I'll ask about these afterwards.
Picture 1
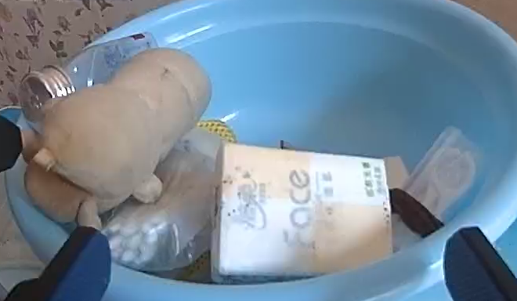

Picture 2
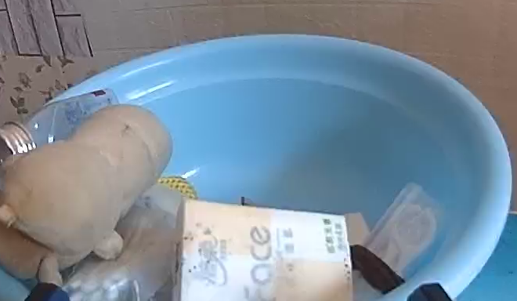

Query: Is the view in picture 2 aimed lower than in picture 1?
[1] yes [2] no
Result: 2
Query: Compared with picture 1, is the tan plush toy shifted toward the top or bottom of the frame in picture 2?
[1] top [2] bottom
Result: 2
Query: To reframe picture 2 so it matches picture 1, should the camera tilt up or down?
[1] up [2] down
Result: 2
